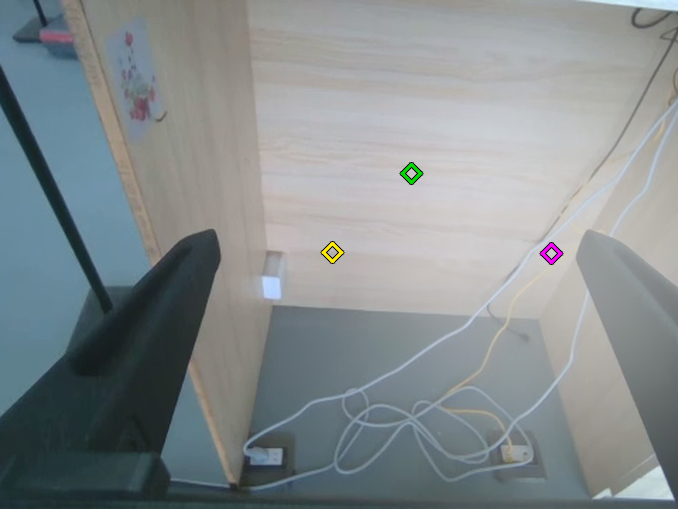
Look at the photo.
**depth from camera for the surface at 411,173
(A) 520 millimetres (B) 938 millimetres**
(B)

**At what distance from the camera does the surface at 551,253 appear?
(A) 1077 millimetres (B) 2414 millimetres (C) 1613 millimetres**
(A)

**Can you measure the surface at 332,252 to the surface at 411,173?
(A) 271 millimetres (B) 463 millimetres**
(A)

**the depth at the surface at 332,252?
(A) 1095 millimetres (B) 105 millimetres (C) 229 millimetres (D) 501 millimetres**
(A)

